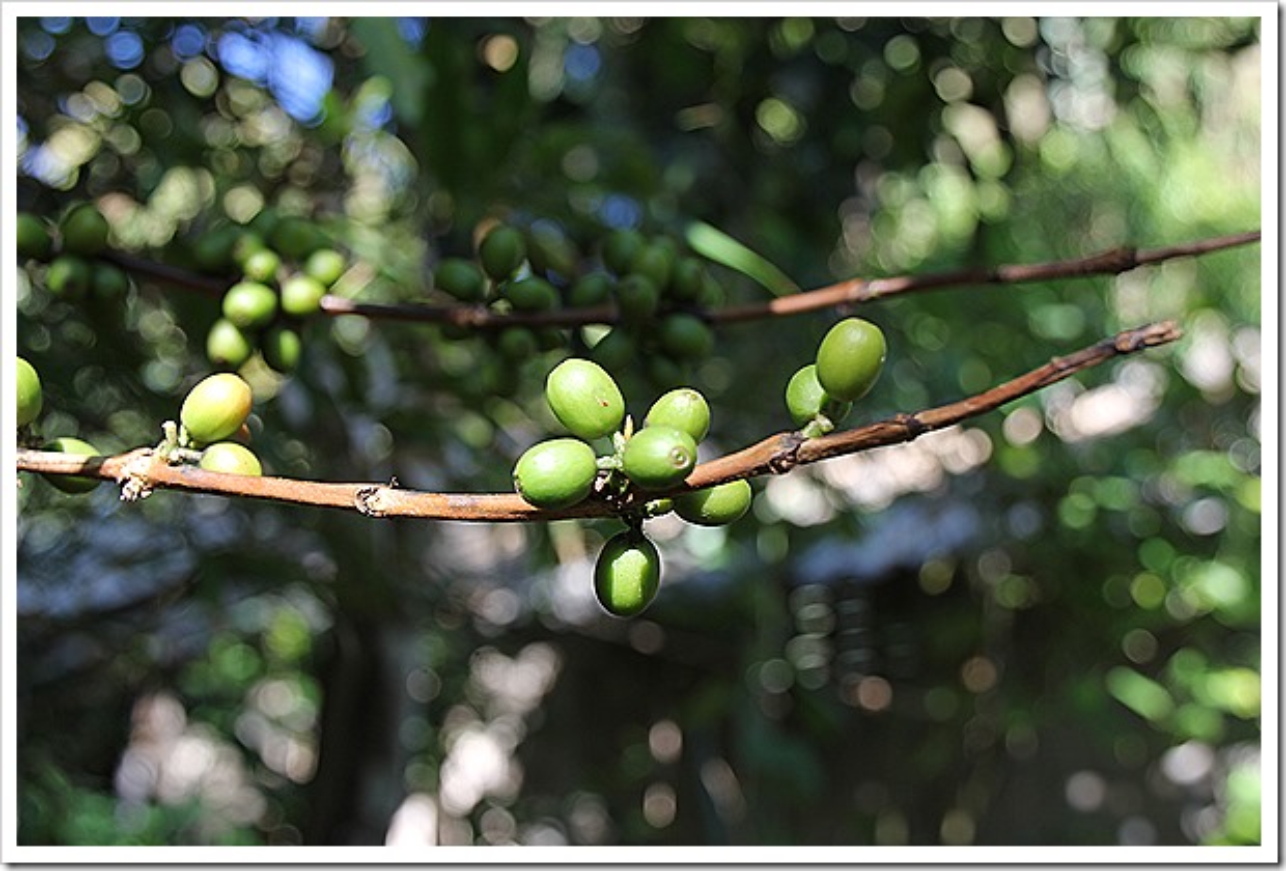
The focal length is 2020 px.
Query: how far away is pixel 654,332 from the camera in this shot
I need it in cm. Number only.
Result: 46.5
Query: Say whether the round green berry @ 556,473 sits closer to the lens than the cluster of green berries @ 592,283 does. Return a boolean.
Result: true
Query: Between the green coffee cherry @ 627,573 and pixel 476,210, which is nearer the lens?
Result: green coffee cherry @ 627,573
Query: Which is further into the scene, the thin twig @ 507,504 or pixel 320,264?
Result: pixel 320,264
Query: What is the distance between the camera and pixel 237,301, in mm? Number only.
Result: 448
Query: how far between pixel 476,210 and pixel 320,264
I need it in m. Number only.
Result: 0.153
